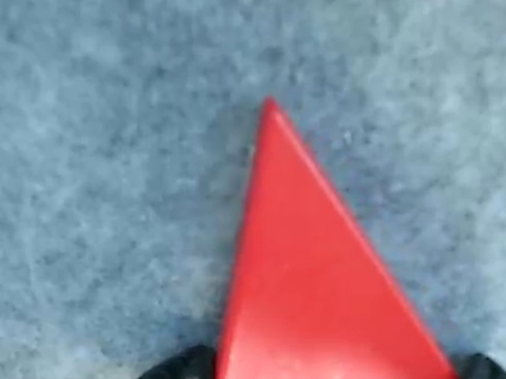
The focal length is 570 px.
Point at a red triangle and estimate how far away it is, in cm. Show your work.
Position in the image: (330, 371)
Endpoints: (223, 324), (448, 364)
Size in pixels = √((448 − 223)² + (364 − 324)²) = 229 px
Physical size ≈ 4.3 cm
Distance = focal length × physical size / size in pixels = 570 × 4.3 / 229 = 10.7 cm
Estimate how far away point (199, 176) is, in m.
0.104
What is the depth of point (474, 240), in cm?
10.9
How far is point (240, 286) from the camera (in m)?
0.100
